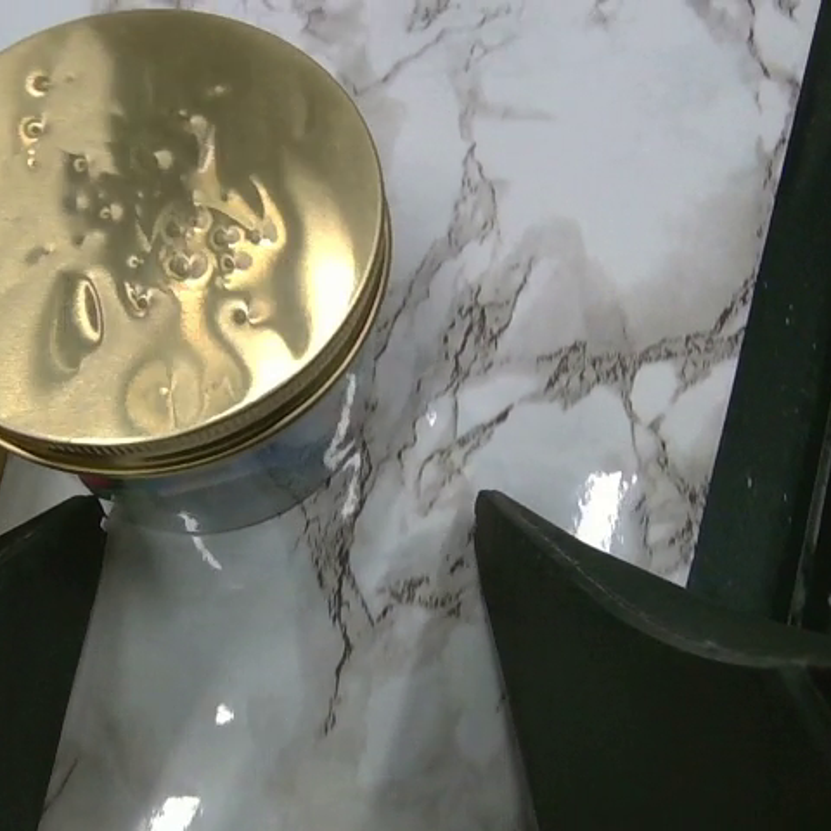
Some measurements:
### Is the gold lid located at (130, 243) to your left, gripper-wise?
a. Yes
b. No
a

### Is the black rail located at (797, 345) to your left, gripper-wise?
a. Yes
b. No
b

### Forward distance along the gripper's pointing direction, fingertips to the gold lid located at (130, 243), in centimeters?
0.8 centimeters.

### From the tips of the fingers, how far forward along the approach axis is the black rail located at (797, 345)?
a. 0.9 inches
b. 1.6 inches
b

